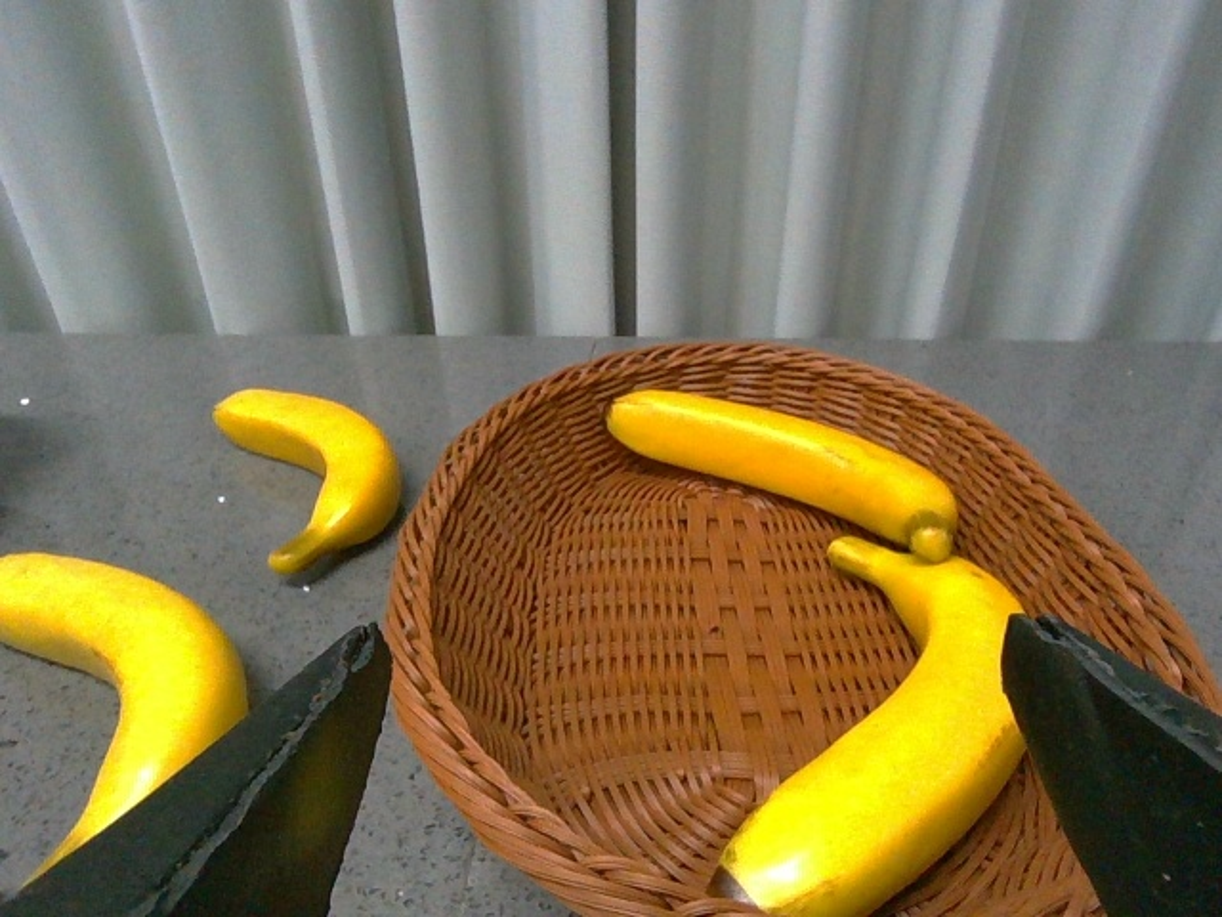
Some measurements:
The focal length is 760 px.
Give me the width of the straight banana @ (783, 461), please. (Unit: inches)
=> 1.6 in
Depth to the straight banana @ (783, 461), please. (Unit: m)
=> 0.369 m
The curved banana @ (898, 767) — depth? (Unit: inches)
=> 8.1 in
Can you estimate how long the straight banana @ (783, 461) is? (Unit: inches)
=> 6.9 in
